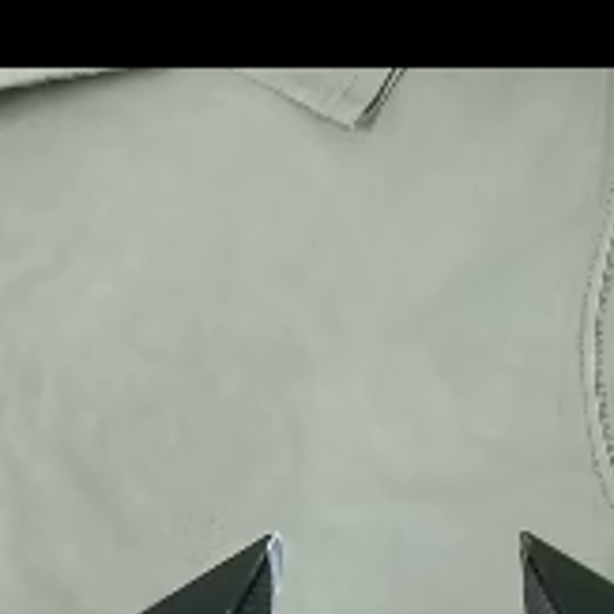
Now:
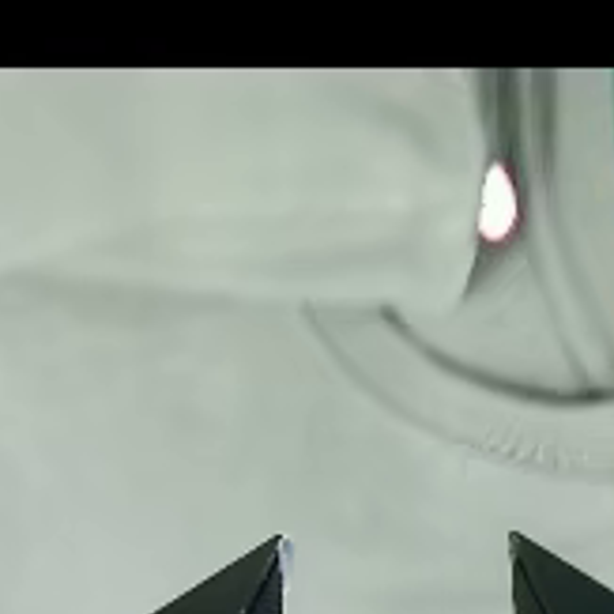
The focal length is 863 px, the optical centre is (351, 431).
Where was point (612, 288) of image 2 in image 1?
out of view
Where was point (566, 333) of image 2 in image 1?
out of view
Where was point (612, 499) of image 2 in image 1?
out of view
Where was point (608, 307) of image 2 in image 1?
out of view
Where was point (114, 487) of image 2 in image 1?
[369, 506]
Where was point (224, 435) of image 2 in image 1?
[507, 489]
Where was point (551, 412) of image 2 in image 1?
out of view
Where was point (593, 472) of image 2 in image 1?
out of view
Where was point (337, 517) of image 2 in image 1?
hidden
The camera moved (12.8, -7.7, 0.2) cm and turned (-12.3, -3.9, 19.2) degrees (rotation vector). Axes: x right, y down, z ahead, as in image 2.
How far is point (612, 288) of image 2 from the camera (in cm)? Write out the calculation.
In image 1: out of view, so can't triangulate
Estimated depth ≈ 28.1 cm
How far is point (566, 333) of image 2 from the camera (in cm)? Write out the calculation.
In image 1: out of view, so can't triangulate
Estimated depth ≈ 28.8 cm
